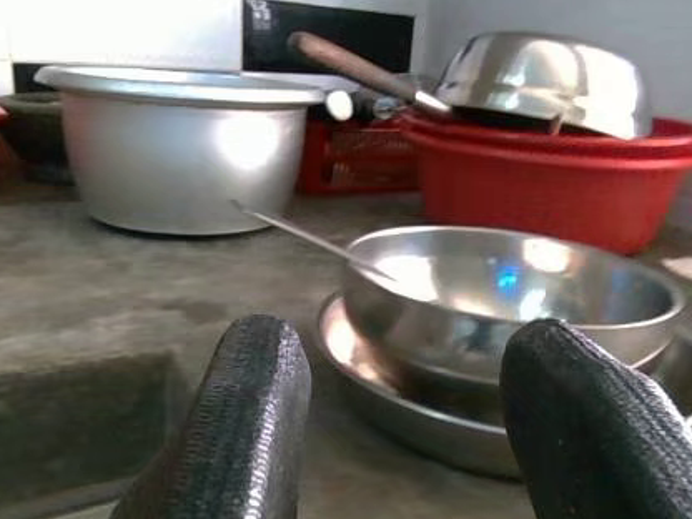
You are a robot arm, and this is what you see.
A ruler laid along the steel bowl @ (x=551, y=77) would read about 0.167 m.
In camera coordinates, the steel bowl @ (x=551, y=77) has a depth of 0.559 m.
